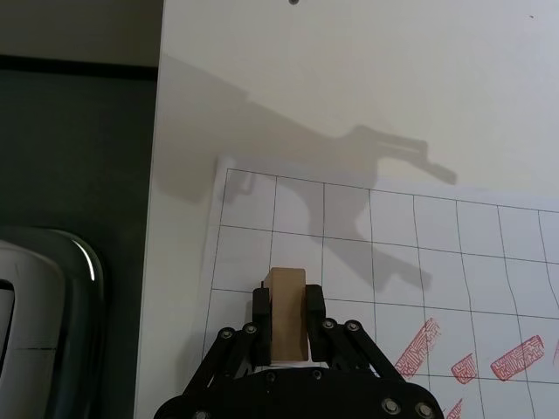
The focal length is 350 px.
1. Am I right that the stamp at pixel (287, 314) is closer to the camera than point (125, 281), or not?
Yes.
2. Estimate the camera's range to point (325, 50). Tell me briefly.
About 0.29 m.
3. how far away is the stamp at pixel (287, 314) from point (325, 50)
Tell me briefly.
roughly 0.22 m
